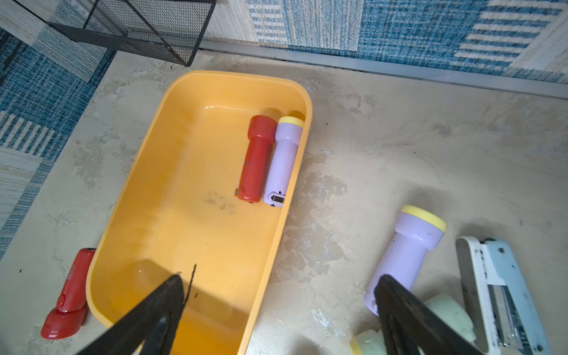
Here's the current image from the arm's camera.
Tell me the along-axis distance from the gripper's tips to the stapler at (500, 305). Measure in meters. 0.065 meters
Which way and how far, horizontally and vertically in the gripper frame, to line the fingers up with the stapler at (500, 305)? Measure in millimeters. 221 millimeters to the right and 112 millimeters down
